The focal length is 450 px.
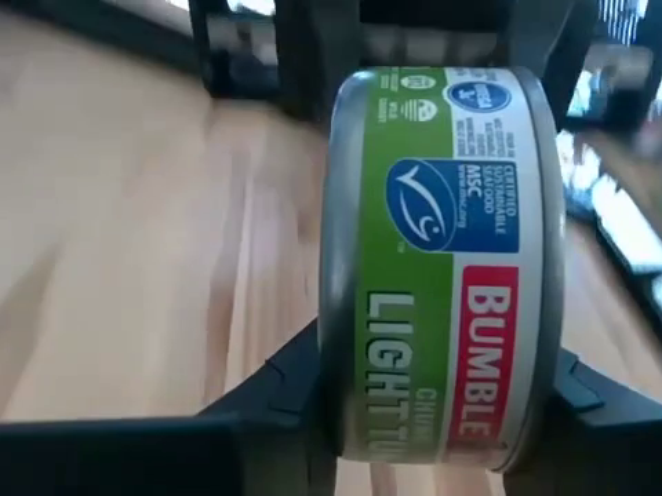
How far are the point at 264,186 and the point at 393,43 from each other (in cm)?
25.7

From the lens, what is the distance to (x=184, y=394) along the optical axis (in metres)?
0.251

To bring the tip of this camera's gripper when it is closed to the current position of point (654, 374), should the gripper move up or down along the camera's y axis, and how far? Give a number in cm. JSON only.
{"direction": "down", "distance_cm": 11.8}

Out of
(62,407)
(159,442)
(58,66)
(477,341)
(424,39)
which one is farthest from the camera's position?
(58,66)

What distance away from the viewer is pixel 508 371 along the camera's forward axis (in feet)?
0.203

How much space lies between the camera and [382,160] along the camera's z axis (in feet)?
0.214

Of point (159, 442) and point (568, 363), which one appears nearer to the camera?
point (159, 442)

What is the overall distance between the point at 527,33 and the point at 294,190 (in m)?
0.299

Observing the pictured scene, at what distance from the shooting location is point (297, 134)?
48.5 centimetres

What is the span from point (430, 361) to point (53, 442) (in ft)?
0.146

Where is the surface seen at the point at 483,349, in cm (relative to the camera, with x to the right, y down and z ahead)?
(2.2, 1.4, 6.1)

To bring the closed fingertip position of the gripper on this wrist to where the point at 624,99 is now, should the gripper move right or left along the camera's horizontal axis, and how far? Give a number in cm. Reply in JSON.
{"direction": "right", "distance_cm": 9.9}

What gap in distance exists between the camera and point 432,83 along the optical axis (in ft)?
0.237

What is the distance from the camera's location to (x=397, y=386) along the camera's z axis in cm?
6.5

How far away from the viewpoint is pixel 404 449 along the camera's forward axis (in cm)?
7.2

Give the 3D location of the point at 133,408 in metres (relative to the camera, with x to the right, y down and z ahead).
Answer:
(-0.100, 0.082, 0.237)

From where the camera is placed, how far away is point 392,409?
0.220 feet

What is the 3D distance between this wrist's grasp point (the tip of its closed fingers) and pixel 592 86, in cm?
13.5

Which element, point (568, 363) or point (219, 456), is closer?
point (219, 456)

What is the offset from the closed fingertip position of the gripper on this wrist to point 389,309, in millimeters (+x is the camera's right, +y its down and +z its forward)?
(-13, -10, -45)

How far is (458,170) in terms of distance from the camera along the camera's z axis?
63 millimetres

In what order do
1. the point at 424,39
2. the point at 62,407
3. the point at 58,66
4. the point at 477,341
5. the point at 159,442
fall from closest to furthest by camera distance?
the point at 159,442 < the point at 477,341 < the point at 424,39 < the point at 62,407 < the point at 58,66

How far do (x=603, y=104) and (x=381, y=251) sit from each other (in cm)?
16.6

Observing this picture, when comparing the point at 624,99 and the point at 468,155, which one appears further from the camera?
the point at 624,99

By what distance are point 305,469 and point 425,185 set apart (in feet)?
0.141

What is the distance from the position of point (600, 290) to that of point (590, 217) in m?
0.153

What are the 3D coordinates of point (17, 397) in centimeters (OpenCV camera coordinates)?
(-14.5, 7.0, 22.2)
